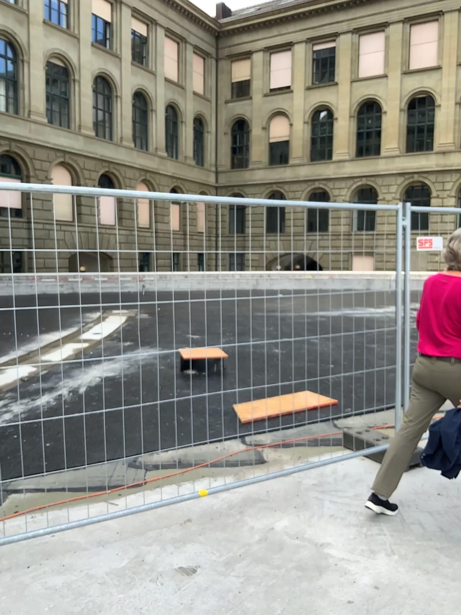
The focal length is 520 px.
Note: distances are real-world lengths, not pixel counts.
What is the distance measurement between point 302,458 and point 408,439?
1196 mm

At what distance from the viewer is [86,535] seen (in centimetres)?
295

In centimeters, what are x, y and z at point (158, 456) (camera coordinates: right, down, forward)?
(-57, 118, 404)

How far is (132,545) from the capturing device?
2.85 meters

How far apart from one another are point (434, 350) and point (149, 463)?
2236 millimetres

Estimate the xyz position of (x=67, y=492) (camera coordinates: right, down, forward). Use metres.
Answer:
(-1.12, 1.27, 3.52)

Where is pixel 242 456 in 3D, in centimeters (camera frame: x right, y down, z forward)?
(9, 120, 412)

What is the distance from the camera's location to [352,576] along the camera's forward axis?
2.55m

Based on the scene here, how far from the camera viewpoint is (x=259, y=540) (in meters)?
2.89

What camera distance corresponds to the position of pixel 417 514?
3.15 m

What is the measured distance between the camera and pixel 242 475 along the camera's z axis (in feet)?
12.4

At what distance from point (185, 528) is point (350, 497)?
1.13m

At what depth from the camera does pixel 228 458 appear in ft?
13.4

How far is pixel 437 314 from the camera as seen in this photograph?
307cm

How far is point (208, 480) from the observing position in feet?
12.1
